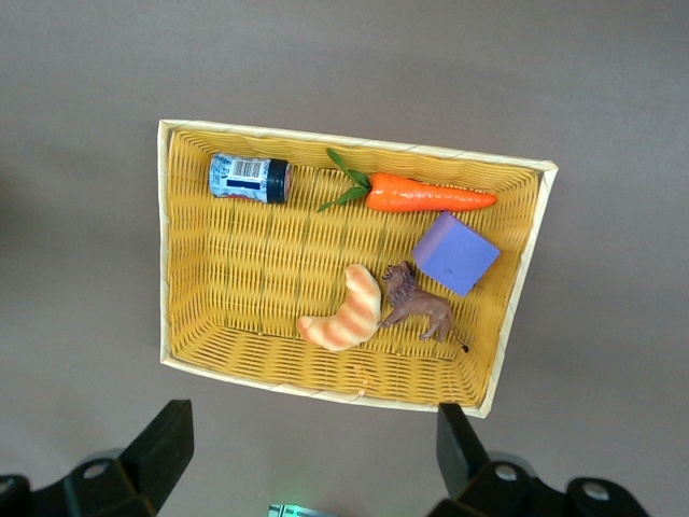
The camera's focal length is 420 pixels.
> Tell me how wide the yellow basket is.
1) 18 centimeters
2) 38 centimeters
2
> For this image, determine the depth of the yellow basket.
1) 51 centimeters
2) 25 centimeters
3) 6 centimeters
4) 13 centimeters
1
